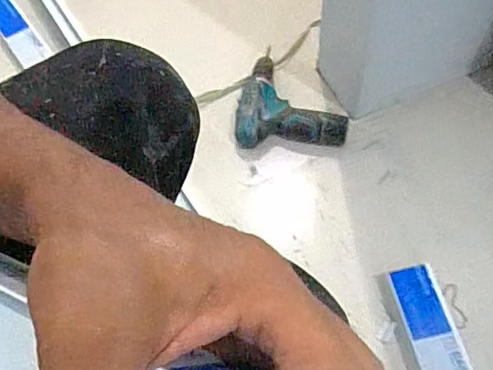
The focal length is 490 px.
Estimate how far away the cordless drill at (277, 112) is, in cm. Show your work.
Edge pixels: (234, 119), (348, 119)
Real span ≈ 19.9 cm
Apparent span = 348 - 234 = 114 px
Distance = focal length × real span / apparent span = 490 × 19.9 / 114 = 85.5 cm
